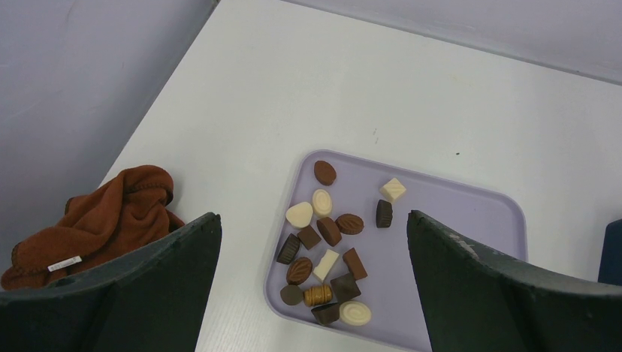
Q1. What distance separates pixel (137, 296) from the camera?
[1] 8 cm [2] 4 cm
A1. 1

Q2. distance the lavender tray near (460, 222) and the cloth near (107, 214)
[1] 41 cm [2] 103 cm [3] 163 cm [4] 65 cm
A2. 1

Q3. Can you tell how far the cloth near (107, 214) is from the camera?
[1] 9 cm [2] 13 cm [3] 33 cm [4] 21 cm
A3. 3

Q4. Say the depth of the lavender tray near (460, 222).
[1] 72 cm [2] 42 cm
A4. 2

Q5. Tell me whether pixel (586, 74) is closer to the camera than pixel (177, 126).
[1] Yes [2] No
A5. 2

